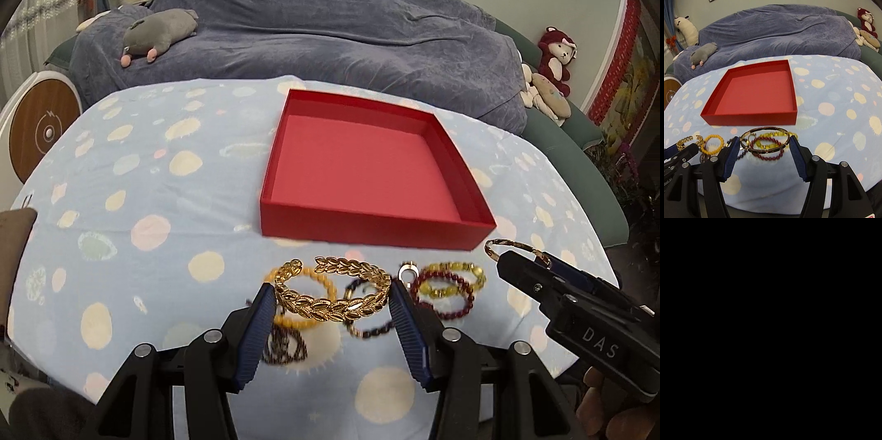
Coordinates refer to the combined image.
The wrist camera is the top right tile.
Question: What's the camera's distance to the spot at (811,147), in centimeters?
Answer: 19.2 centimetres

Question: Estimate the camera's range to the spot at (740,185). Measure in centimeters.
Answer: 15.7 centimetres

Question: What distance is the spot at (758,25) from the camera at, in centimeters?
Answer: 96.7 centimetres

